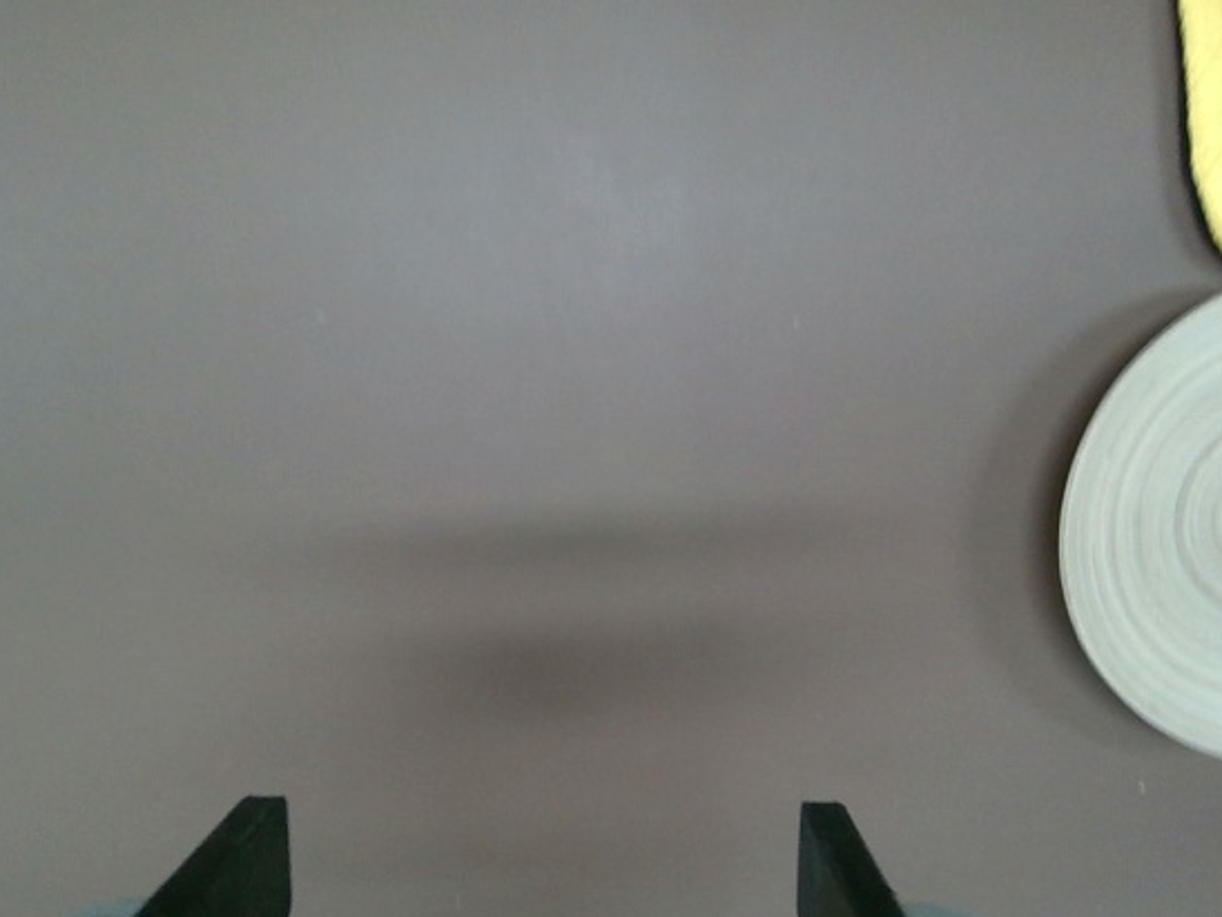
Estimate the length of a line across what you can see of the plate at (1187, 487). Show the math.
True size ≈ 26.1 cm
Opposite edges: (1184, 315), (1184, 744)
Size in the image = 744 - 315 = 429 px
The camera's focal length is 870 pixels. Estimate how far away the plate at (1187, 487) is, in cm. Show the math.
Depth = focal length × true size / size in the image = 870 × 26.1 / 429 = 52.9 cm
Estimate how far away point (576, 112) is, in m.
0.493
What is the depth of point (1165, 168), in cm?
50.3
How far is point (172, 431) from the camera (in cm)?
51.9
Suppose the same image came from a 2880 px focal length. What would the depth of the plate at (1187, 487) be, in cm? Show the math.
Depth = focal length × true size / size in the image = 2880 × 26.1 / 429 = 175.2 cm
